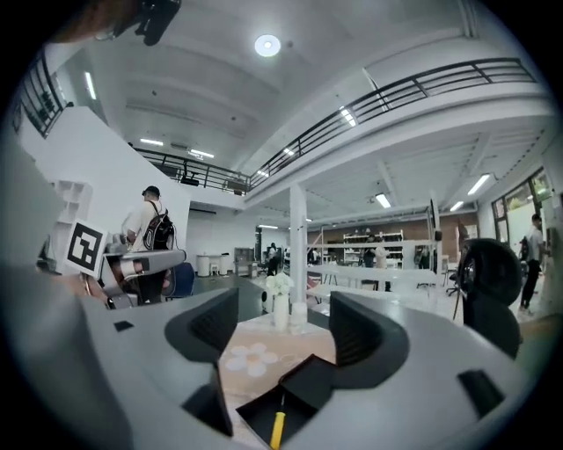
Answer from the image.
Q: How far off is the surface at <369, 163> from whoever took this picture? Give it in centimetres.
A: 168.6 centimetres
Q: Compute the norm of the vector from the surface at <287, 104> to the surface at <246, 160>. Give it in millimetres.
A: 2826 millimetres
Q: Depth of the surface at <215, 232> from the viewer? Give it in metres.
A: 4.815 metres
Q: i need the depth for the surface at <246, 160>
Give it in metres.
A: 5.351 metres
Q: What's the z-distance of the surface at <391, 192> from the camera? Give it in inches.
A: 106.0 inches
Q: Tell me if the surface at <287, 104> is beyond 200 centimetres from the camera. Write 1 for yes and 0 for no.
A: 1
